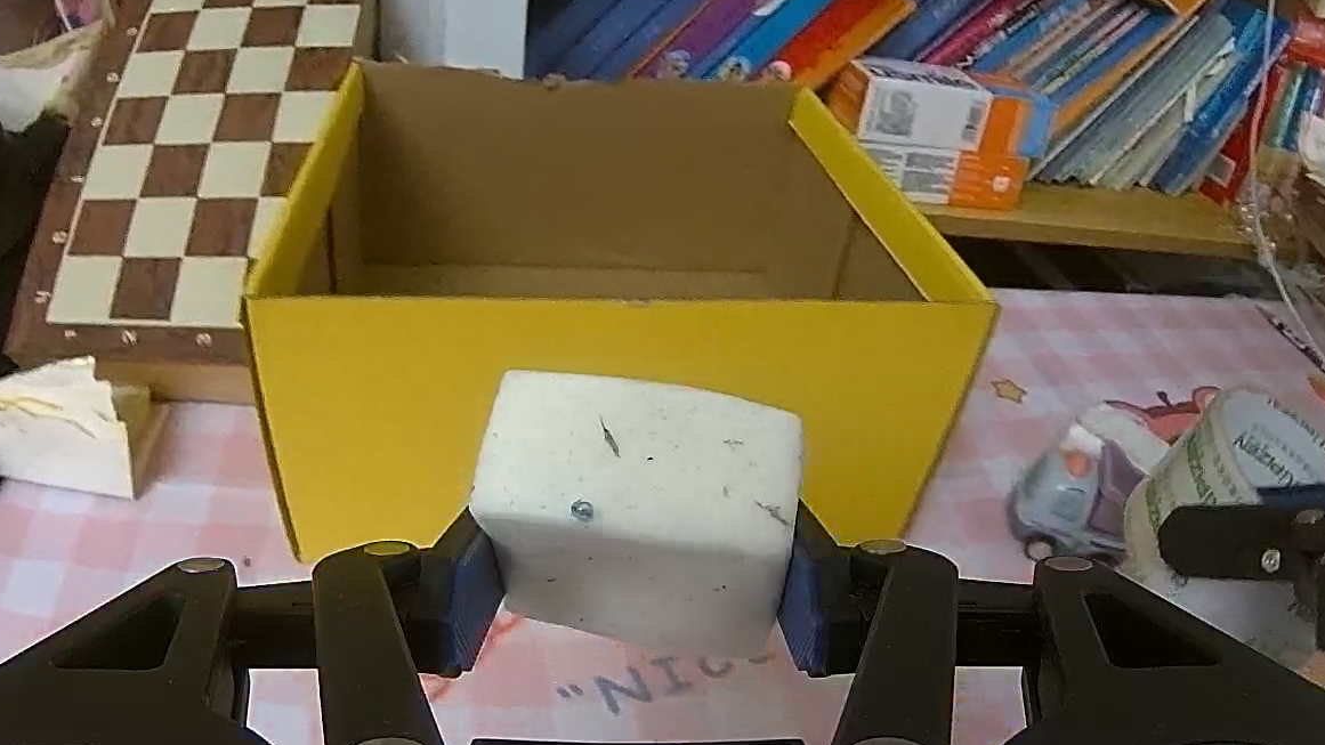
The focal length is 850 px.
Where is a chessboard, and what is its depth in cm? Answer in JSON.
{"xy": [211, 95], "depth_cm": 37.3}
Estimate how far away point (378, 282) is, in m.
0.445
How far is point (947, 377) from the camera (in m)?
0.282
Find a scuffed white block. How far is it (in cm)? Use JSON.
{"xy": [636, 512], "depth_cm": 12.4}
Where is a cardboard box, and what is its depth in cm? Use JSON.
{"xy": [470, 229], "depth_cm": 45.7}
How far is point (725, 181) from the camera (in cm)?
46.4
